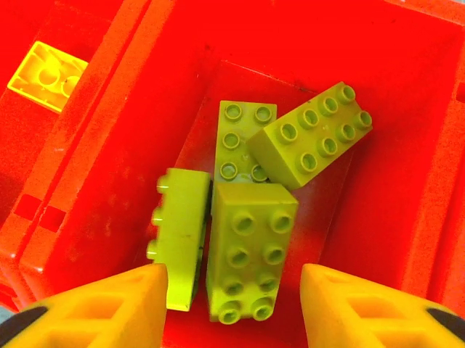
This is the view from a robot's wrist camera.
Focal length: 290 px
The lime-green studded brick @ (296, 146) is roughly 1.2 inches across.
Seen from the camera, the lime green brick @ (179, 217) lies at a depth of 5.1 inches.
